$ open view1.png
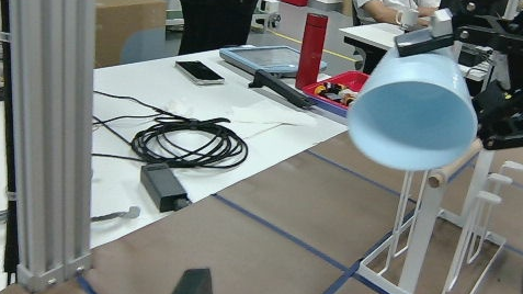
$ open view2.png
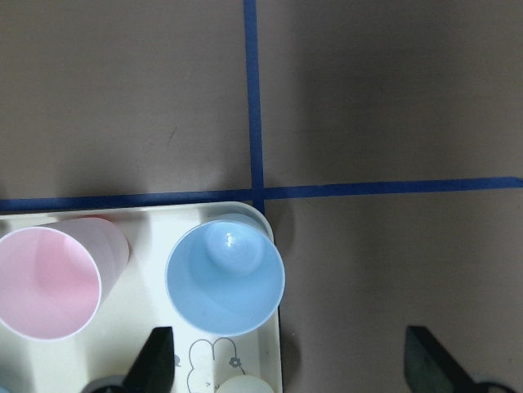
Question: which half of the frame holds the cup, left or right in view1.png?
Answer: right

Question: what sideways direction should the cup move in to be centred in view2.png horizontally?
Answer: right

